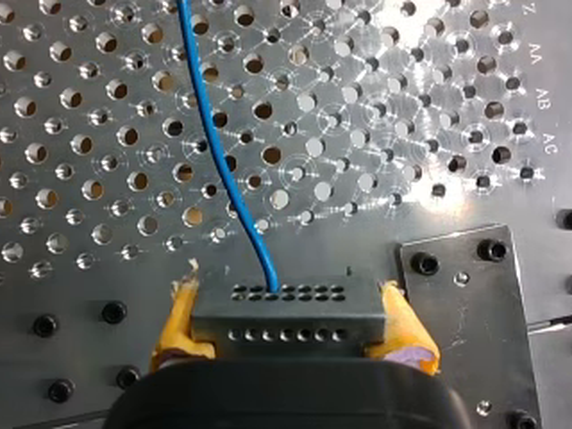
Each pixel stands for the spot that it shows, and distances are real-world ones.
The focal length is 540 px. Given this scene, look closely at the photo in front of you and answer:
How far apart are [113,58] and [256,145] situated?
0.235ft

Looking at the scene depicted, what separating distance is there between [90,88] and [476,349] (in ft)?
0.675

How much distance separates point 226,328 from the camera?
0.383ft

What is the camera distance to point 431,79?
240 mm

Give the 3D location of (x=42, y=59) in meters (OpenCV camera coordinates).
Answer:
(-0.105, -0.066, 0.232)

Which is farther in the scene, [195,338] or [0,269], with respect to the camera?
[0,269]

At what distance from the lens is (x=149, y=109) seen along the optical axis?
240 mm

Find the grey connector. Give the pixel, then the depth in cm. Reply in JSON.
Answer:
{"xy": [283, 324], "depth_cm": 11.6}

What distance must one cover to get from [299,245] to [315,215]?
0.051 feet

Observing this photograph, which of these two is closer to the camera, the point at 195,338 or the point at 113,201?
the point at 195,338

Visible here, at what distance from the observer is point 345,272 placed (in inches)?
9.31

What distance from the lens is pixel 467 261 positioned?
0.240 meters

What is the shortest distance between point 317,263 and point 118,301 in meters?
0.090

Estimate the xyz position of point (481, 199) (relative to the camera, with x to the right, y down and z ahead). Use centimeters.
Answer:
(8.8, -0.7, 24.4)

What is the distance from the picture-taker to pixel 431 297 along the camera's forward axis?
9.47 inches

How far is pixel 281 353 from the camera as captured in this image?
11.7cm

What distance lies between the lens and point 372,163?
24.1 centimetres
